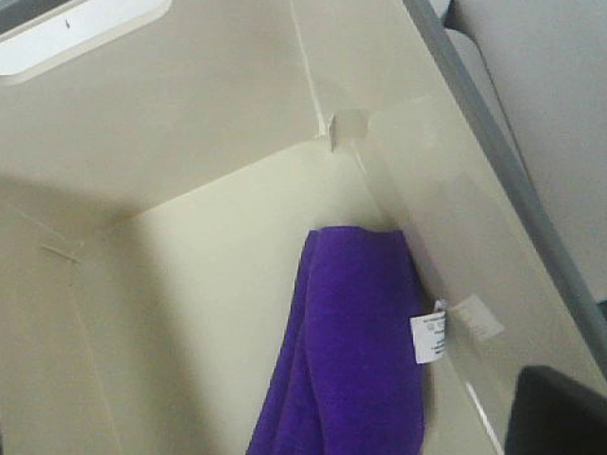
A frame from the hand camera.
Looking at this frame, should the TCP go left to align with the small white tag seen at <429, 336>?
No.

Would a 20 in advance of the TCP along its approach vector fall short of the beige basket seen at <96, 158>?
No.

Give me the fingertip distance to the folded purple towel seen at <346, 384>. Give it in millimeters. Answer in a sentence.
The folded purple towel seen at <346, 384> is located 235 mm from the end effector's fingertips.

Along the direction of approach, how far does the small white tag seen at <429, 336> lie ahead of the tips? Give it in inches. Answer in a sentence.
Along the tool axis, the small white tag seen at <429, 336> sits beyond the tool tip by 8.4 in.

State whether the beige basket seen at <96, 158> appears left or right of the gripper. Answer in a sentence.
Relative to my fingers, the beige basket seen at <96, 158> is on my left.

